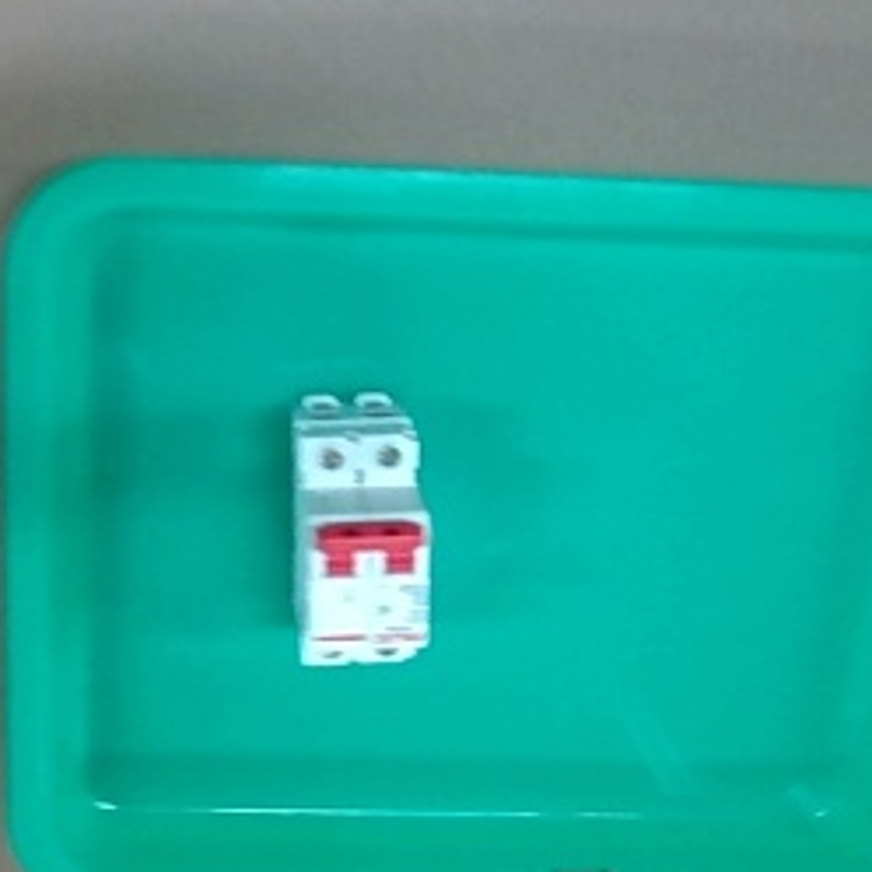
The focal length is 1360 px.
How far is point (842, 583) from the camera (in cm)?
47.7
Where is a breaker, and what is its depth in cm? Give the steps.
Location: (358, 509)
Opposite edges: (297, 529), (430, 526)
Size in the image = √((430 - 297)² + (529 - 526)²) = 133 px
Physical size ≈ 3.8 cm
Depth = focal length × physical size / size in the image = 1360 × 3.8 / 133 = 38.9 cm
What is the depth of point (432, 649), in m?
0.480
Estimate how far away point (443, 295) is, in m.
0.440
